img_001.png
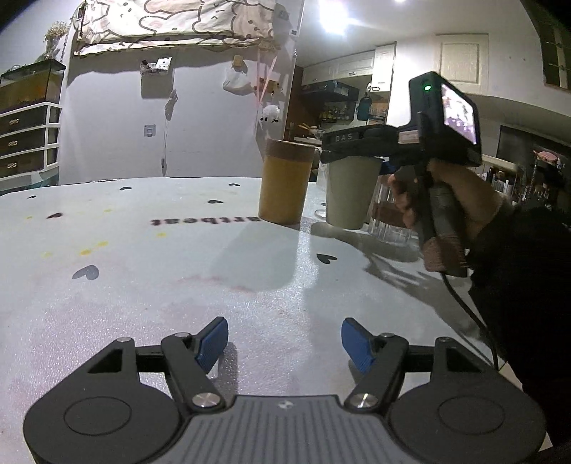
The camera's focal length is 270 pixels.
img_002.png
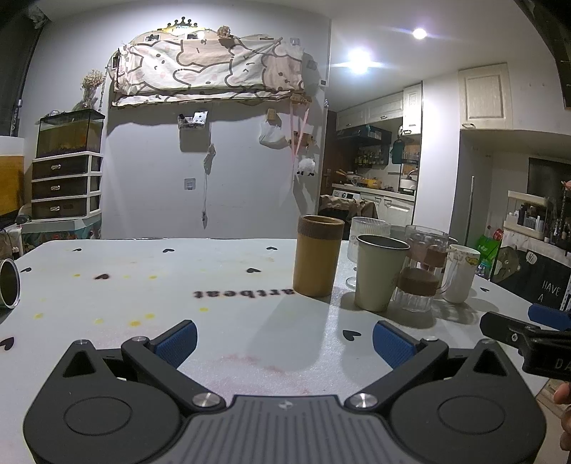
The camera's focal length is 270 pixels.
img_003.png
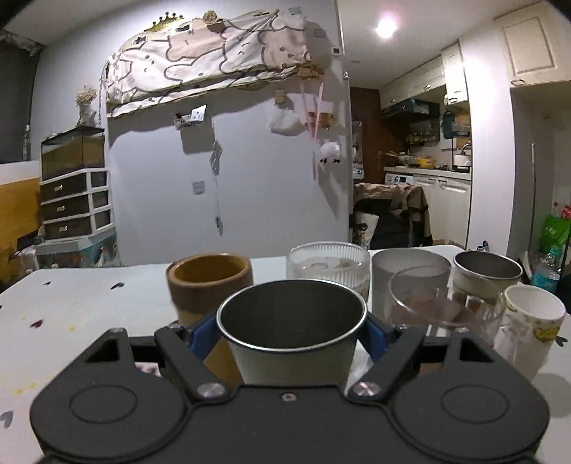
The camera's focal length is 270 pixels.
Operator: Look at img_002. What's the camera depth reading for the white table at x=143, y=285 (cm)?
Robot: Approx. 39.4 centimetres
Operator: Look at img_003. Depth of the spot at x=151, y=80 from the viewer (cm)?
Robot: Approx. 88.9 centimetres
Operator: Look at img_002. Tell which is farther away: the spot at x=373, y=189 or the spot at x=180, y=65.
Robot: The spot at x=373, y=189
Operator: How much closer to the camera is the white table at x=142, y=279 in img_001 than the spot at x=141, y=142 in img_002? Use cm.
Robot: 85.6 centimetres
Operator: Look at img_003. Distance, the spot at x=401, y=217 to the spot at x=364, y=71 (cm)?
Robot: Approx. 204.6 centimetres
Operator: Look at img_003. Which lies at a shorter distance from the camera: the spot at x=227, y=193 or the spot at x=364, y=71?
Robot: The spot at x=227, y=193
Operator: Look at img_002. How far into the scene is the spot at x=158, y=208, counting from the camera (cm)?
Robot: Approx. 119.8 centimetres
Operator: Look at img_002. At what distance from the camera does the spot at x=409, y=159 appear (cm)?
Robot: Approx. 213.3 centimetres
